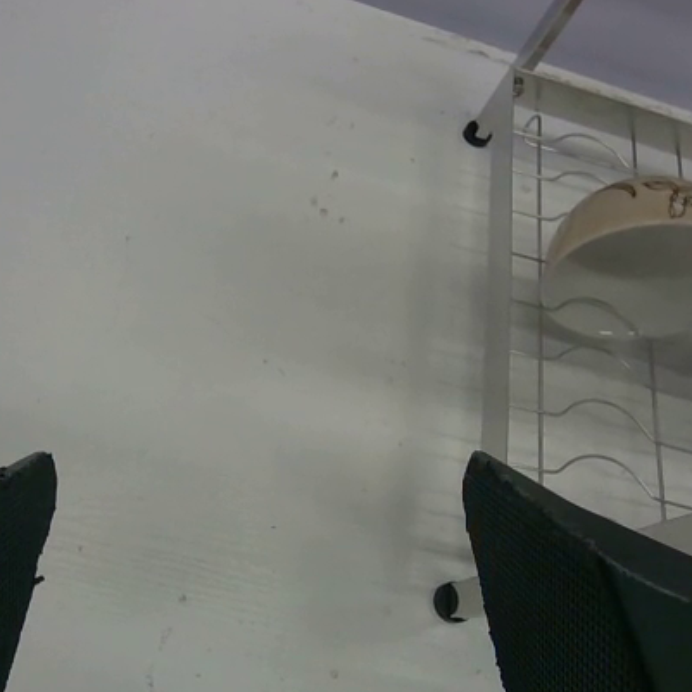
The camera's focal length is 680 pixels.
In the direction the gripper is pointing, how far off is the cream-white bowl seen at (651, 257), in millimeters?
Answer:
234
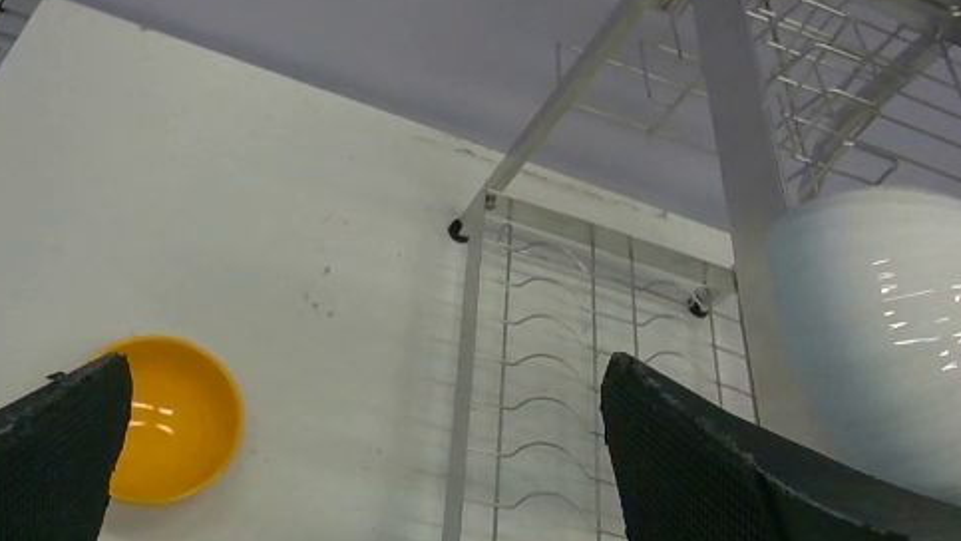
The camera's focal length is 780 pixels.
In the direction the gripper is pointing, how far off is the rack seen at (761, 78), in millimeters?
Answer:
206
